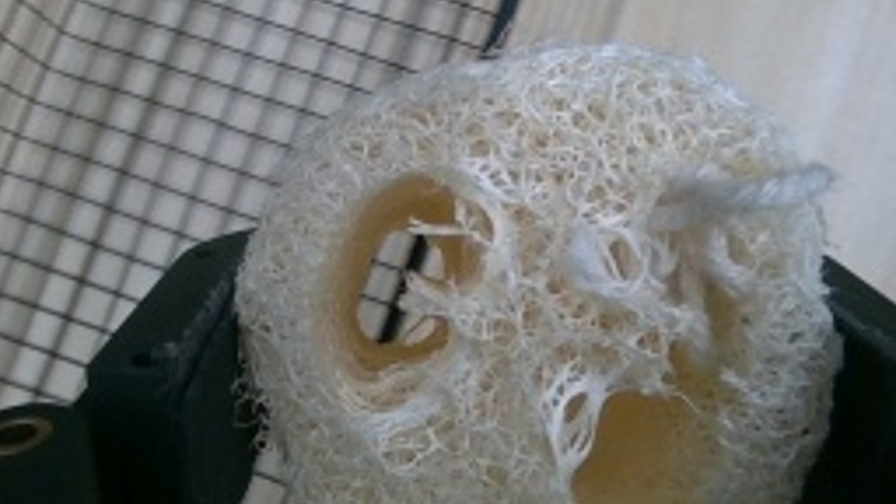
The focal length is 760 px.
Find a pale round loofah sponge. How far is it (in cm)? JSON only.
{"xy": [551, 453], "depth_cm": 7.3}
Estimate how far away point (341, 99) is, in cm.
25.9
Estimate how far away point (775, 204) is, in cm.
7.1
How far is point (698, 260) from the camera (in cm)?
7.3
